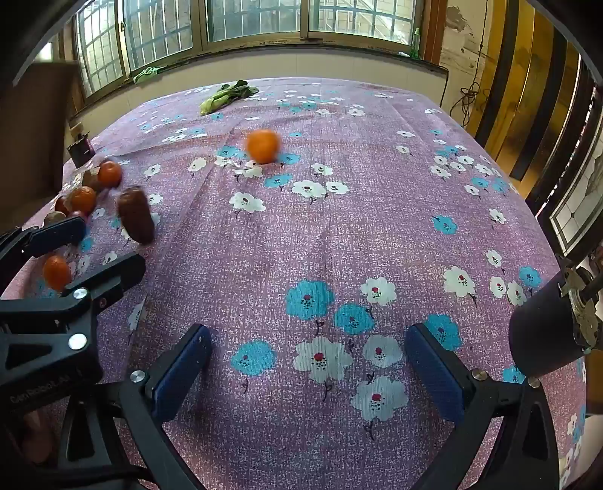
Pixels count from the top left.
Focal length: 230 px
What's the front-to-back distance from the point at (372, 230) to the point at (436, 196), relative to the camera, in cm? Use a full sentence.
Seen from the camera, the point at (436, 196) lies further off than the point at (372, 230) by about 2.9 cm.
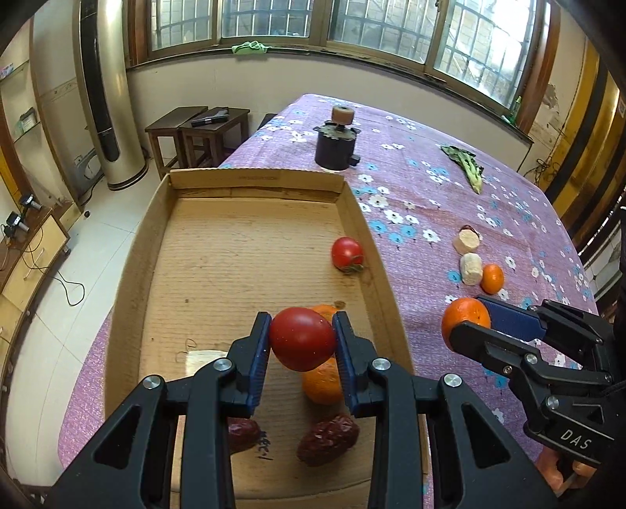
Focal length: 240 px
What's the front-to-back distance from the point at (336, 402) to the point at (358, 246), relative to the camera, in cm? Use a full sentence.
Seen from the camera, the point at (358, 246) lies further off than the point at (336, 402) by about 7.5 cm.
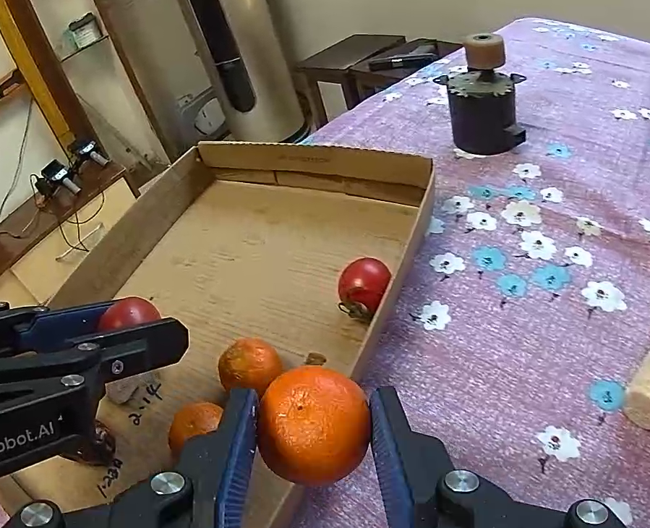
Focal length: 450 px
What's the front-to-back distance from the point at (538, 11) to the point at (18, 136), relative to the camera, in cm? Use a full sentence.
Seen from the camera, the point at (18, 136) lies further off than the point at (538, 11) by about 51.1 cm.
